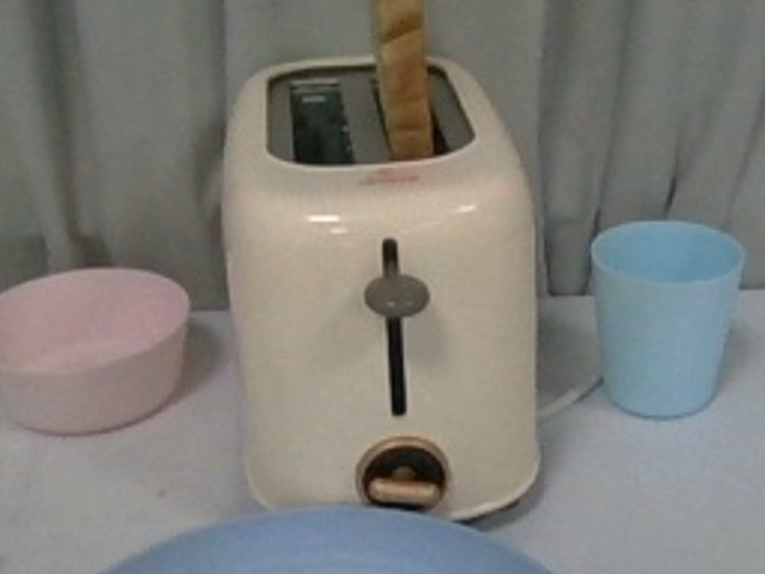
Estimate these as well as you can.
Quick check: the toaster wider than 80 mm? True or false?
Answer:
True.
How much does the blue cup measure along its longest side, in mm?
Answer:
About 105 mm.
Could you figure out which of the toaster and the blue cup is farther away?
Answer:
The blue cup.
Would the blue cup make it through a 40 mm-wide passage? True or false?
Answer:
False.
